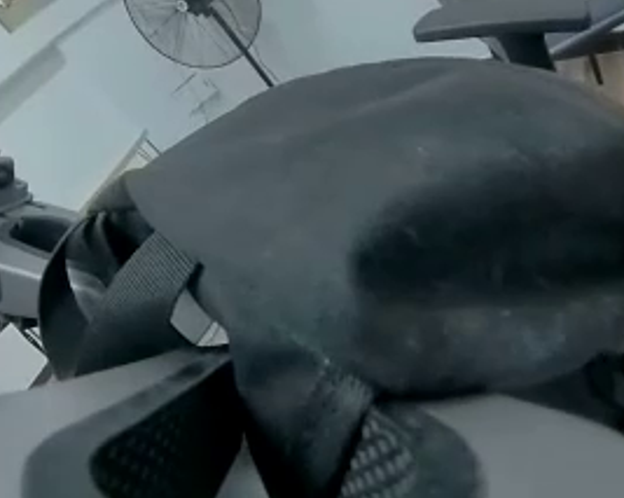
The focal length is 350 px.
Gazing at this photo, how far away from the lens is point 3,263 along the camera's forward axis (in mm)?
146

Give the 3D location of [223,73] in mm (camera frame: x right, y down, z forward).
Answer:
(-611, -1213, 2204)

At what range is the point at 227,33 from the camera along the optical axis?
1.531m

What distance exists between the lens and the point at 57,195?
182.3 centimetres

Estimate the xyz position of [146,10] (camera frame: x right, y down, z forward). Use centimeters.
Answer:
(-83.8, -119.4, 140.9)

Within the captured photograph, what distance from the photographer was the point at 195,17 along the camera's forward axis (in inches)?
57.81

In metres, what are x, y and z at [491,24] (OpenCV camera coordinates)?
(0.238, -0.272, 0.371)

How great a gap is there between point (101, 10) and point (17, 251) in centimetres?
248.6

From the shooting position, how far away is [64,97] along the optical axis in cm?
172.3

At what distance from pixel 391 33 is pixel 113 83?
5.743 feet

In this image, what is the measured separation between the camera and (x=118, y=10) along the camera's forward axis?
5.826 ft

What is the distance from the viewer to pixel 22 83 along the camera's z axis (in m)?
1.530

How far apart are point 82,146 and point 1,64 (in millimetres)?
712

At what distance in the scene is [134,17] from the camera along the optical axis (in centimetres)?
143.2

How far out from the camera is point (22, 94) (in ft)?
5.085

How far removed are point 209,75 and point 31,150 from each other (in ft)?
4.322
